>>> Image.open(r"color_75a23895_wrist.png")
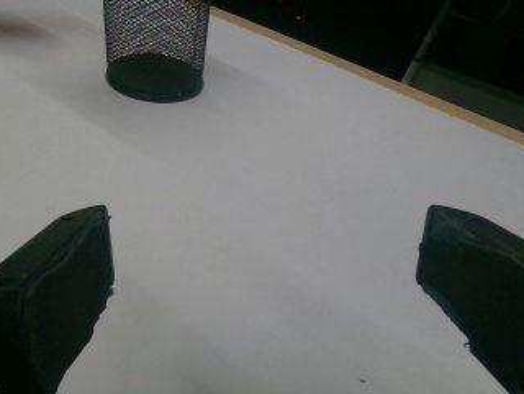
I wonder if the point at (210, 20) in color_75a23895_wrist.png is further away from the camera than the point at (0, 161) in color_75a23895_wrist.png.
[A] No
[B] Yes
[B] Yes

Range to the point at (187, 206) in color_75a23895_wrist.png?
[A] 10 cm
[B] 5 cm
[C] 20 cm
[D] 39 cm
[C] 20 cm

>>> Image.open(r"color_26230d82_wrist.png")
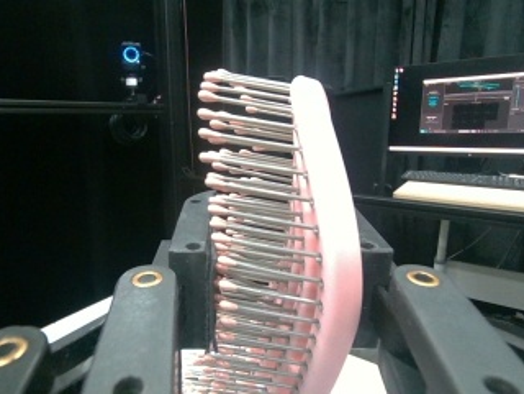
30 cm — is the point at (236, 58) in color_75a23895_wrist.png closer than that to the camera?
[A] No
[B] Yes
[A] No

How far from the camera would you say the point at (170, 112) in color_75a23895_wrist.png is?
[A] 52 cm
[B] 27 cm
[B] 27 cm

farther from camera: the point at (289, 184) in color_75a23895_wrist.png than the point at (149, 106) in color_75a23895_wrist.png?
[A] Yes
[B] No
[B] No

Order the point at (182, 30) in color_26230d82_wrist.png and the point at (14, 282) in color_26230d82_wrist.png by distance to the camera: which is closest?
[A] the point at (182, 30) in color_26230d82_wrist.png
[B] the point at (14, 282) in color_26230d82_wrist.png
[B] the point at (14, 282) in color_26230d82_wrist.png

